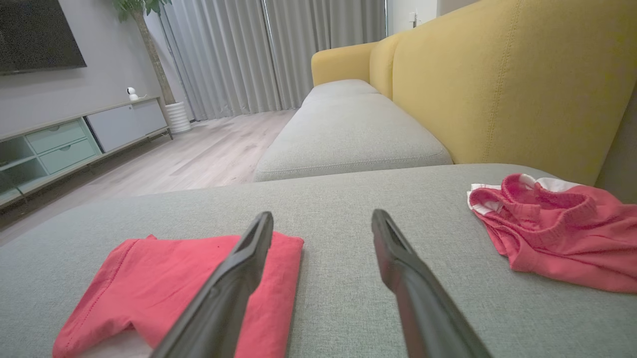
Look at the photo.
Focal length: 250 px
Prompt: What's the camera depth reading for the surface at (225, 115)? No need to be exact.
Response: 3900 millimeters.

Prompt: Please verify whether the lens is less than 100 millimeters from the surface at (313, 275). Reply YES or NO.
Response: NO.

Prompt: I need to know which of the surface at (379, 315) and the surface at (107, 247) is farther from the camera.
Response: The surface at (107, 247).

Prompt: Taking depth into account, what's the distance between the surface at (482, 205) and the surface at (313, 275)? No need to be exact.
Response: 230 millimeters.

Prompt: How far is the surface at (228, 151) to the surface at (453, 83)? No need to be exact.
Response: 1886 millimeters.

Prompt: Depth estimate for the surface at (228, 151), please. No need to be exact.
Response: 2135 millimeters.

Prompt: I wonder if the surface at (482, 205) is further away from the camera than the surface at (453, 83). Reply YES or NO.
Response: NO.

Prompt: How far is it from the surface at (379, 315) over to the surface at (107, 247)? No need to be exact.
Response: 392 millimeters.

